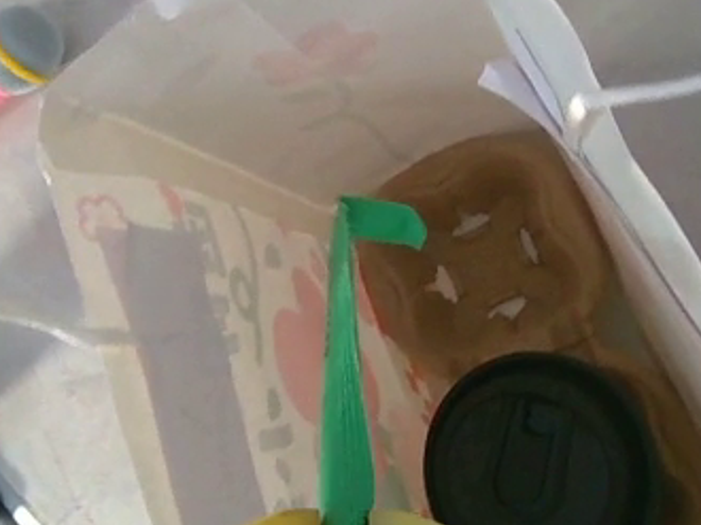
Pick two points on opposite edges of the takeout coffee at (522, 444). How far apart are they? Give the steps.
Actual span ≈ 8.9 cm
Edges: (437, 410), (668, 503)
Span in pixels = sqrt((668 - 437)^2 + (503 - 410)^2) = 249 px
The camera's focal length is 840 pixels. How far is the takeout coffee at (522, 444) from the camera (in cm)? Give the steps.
Distance = focal length * actual span / span in pixels = 840 * 8.9 / 249 = 30.0 cm
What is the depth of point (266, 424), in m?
0.252
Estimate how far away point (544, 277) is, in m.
0.420
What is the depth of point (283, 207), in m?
0.347
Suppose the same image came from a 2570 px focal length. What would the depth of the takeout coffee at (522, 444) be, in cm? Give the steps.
Distance = focal length * actual span / span in pixels = 2570 * 8.9 / 249 = 91.9 cm
